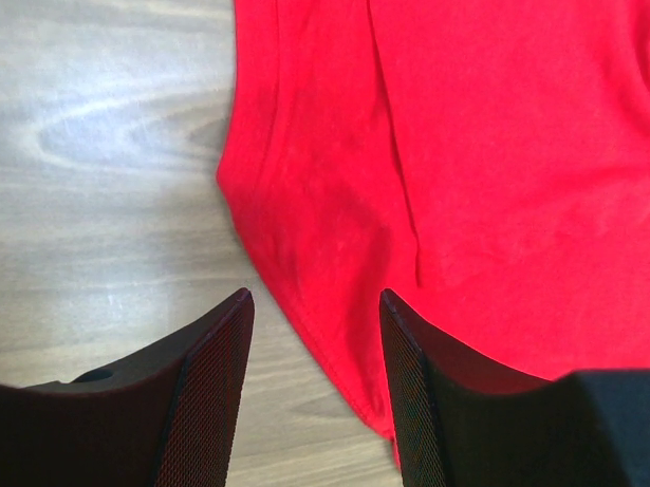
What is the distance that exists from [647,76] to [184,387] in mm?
264

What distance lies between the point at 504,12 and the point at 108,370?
21.4 centimetres

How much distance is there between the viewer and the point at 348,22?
178mm

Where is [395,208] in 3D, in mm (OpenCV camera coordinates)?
(35, -17, 203)

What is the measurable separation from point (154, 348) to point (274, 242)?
10.8cm

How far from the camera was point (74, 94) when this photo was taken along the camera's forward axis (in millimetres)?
164

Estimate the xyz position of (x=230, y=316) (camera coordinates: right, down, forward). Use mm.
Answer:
(-26, 20, 115)

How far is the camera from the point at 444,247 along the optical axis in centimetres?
21.4

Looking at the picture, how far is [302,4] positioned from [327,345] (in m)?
0.16

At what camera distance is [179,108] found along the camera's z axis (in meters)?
0.17

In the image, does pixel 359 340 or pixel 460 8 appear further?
pixel 359 340

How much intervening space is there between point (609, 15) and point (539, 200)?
9.5 cm

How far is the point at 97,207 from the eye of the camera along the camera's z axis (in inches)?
6.93

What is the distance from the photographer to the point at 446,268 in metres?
0.22

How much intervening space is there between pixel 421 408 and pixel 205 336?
52 millimetres

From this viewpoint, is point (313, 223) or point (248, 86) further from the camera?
point (313, 223)

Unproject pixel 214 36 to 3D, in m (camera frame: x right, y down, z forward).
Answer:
(-0.046, -0.085, 0.170)

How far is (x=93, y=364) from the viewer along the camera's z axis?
193 millimetres

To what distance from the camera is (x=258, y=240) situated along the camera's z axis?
7.65 inches

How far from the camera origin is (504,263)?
0.753 feet

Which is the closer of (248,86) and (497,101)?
(248,86)
